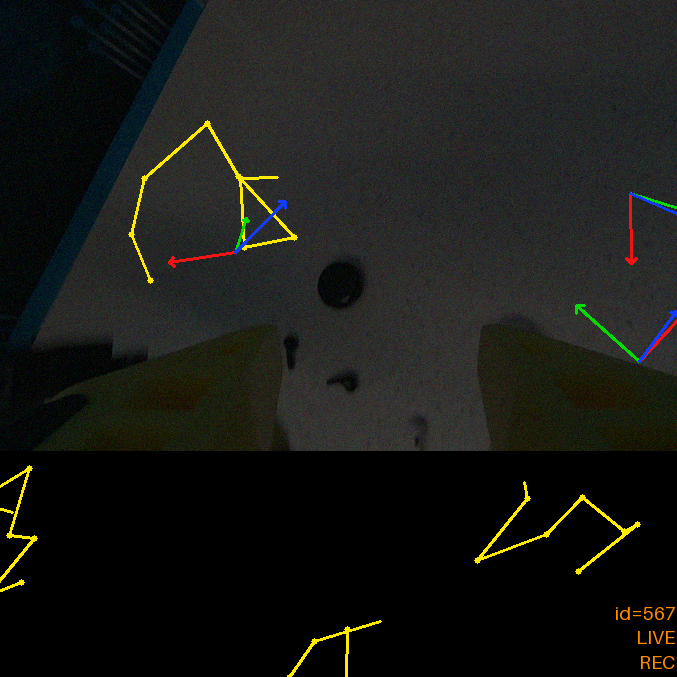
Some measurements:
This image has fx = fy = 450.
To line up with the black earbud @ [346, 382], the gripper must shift left.
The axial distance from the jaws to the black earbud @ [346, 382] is 23.0cm.
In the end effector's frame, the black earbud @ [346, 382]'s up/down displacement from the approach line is 29.1cm down.
